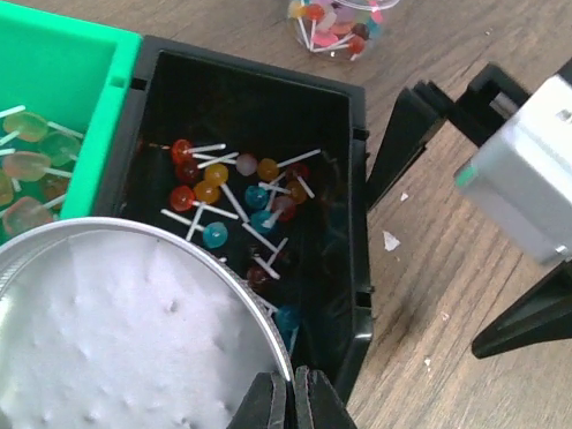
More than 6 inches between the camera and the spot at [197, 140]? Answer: yes
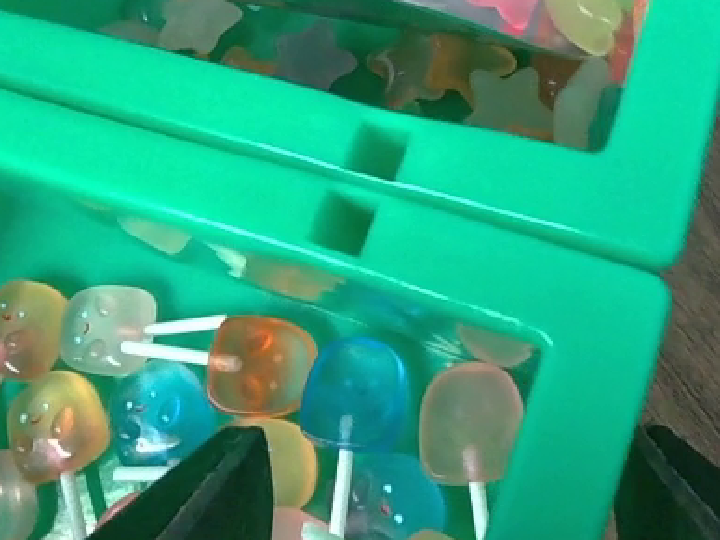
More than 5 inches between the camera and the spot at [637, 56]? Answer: no
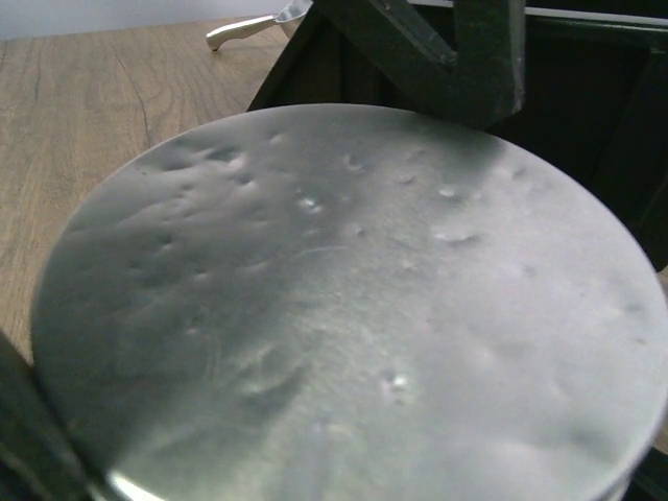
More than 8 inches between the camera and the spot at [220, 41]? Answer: yes
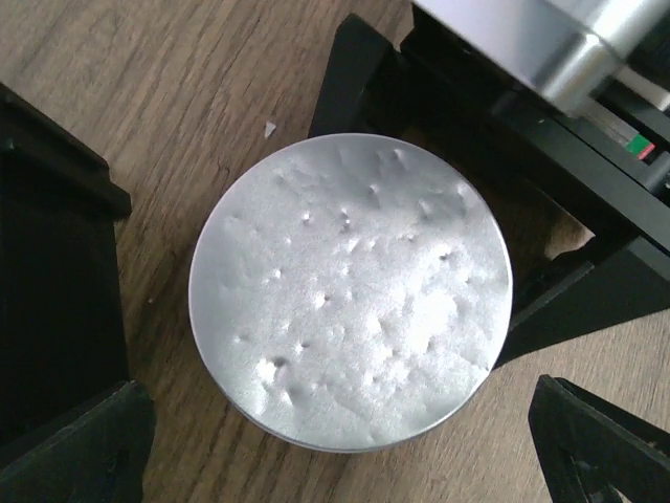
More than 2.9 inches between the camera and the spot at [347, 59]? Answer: yes
